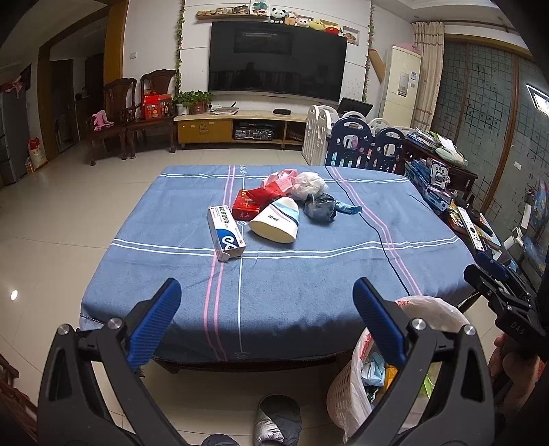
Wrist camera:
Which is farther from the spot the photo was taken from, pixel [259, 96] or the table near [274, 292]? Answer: pixel [259, 96]
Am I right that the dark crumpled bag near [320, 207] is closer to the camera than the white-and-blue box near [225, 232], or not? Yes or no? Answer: no
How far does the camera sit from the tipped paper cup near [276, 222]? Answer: 386 millimeters
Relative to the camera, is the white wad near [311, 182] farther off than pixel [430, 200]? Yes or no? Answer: no
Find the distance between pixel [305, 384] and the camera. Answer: 532 millimeters
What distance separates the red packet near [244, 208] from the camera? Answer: 438 millimeters
